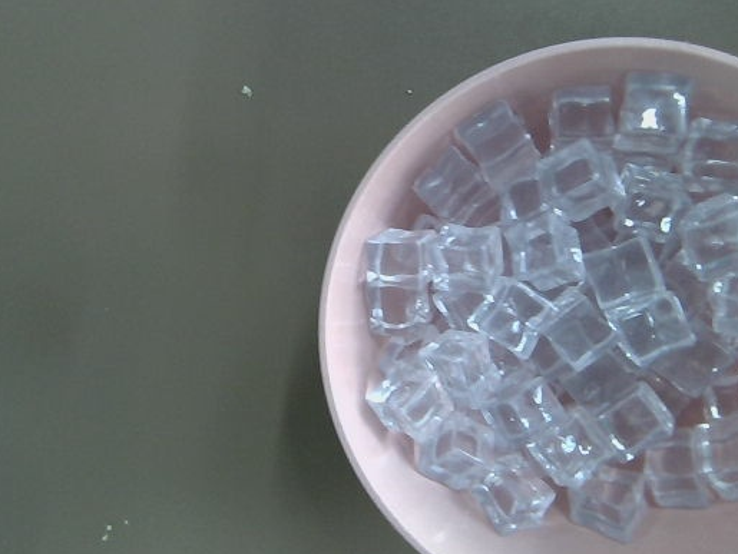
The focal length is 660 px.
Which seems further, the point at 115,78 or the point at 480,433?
the point at 115,78

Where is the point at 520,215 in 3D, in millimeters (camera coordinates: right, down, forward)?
(59, -24, 261)

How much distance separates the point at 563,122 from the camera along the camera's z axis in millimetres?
255

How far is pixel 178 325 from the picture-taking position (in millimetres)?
341

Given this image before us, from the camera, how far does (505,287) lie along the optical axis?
10.37 inches

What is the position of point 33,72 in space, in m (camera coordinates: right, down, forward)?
(-0.182, -0.111, 0.347)

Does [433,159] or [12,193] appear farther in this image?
[12,193]

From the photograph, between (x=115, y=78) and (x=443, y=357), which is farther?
(x=115, y=78)

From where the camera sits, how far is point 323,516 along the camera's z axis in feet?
1.09

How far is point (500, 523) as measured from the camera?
0.27 m

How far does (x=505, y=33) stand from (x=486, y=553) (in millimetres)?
235

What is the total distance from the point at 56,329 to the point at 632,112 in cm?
29.6

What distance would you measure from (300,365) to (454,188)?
0.413 feet

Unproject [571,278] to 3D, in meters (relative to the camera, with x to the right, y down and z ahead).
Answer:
(0.077, 0.000, 0.259)

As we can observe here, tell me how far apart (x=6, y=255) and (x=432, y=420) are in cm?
24.5

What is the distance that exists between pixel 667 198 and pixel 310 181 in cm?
16.4

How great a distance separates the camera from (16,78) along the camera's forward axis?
34.8 centimetres

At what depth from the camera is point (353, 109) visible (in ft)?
1.09

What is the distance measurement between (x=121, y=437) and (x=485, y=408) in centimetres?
19.3

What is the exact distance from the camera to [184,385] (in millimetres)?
341

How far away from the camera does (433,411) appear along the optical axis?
26.9cm
